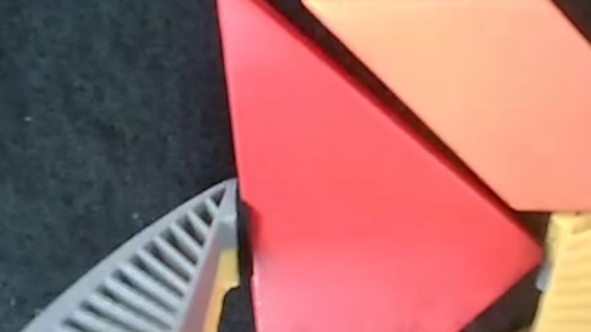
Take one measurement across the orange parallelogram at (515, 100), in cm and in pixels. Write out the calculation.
Physical span: about 2.5 cm
Opposite edges: (460, 157), (581, 34)
Apparent span = sqrt((581 - 460)^2 + (157 - 34)^2) = 173 px
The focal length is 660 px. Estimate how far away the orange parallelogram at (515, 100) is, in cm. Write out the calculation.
Distance = focal length * physical span / apparent span = 660 * 2.5 / 173 = 9.5 cm
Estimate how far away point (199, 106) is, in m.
0.104
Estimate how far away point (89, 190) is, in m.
0.109
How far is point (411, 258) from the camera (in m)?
0.105
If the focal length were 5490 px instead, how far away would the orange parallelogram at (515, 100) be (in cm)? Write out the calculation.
Distance = focal length * physical span / apparent span = 5490 * 2.5 / 173 = 79.3 cm
